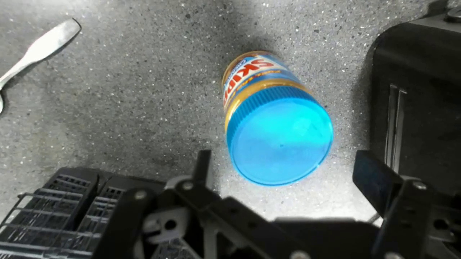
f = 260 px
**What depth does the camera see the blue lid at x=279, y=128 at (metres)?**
0.167 metres

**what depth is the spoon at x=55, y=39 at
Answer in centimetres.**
25.0 centimetres

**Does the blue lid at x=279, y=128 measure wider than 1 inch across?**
yes

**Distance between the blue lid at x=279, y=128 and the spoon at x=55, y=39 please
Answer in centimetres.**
23.0 centimetres

